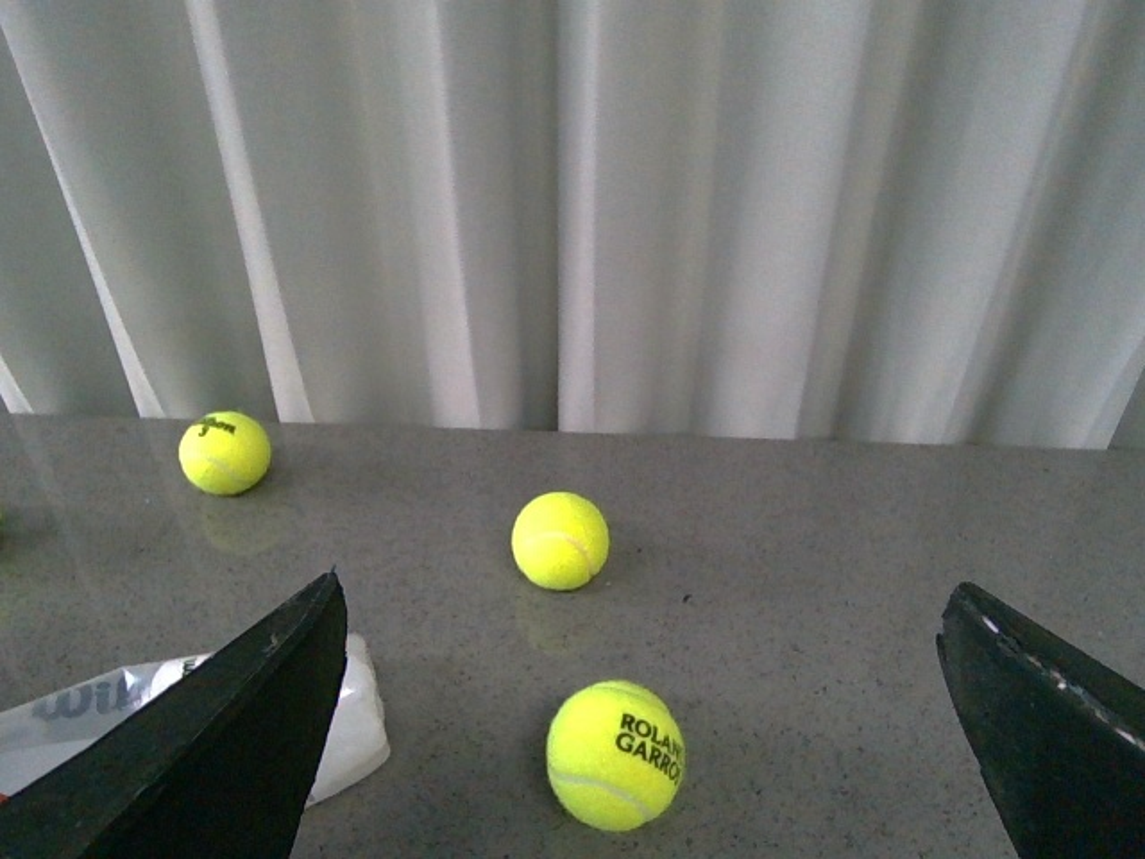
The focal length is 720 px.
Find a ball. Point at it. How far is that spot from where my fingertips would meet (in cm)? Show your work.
Where the fingertips would meet: at (629, 598), depth: about 10.0 cm
Ball: at (559, 528), depth: about 47.1 cm
Ahead = object depth - fingertip depth = 47.1 - 10.0 = 37.1 cm
Right of the fingertips: about -1.7 cm
Down from the fingertips: about 3.7 cm
Straight-line distance = sqrt(ahead^2 + right^2 + down^2) = sqrt(37.1^2 + (-1.7)^2 + 3.7^2) = 37.3 cm
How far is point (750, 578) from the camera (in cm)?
51.4
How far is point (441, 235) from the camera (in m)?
0.59
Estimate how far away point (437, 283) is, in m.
0.62
